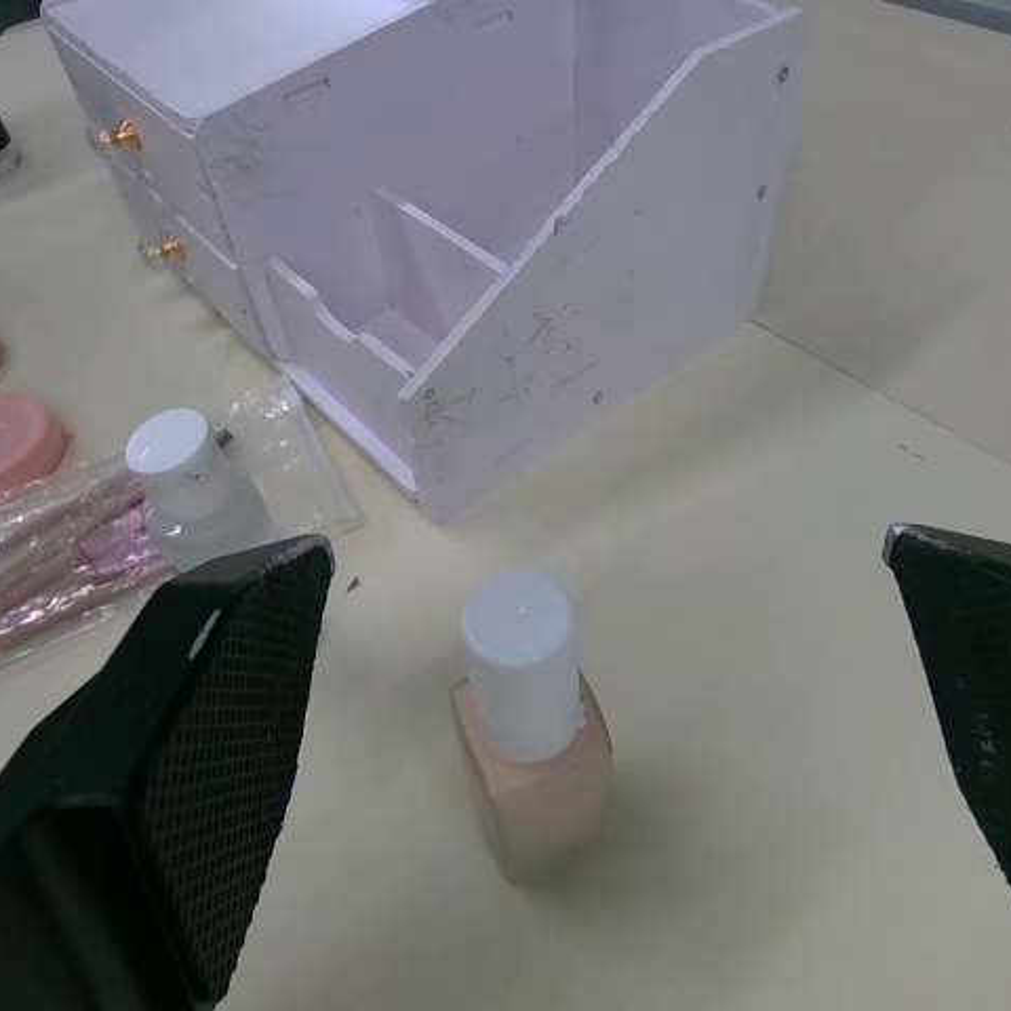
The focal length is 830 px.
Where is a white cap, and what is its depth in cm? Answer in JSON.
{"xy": [521, 637], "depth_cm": 16.1}
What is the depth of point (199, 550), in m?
0.222
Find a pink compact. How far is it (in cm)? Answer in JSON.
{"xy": [1, 441], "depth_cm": 33.8}
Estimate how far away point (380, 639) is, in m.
0.282
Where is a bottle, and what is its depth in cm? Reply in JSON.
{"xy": [529, 725], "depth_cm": 17.3}
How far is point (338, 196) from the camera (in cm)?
33.2
